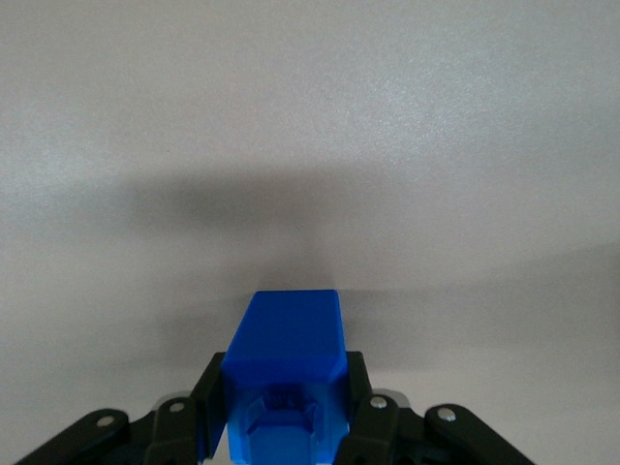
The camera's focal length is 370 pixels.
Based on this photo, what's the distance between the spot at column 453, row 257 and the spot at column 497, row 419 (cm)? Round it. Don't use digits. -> Ten centimetres.
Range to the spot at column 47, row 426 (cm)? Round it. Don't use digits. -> Twenty-two centimetres.
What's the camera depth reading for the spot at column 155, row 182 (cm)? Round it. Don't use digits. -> Nineteen centimetres.
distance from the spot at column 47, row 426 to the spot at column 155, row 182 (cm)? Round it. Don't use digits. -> Sixteen centimetres.
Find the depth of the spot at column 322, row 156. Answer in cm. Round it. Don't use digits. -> Eighteen centimetres.
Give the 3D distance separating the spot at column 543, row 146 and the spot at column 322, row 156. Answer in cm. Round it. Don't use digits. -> Eleven centimetres.
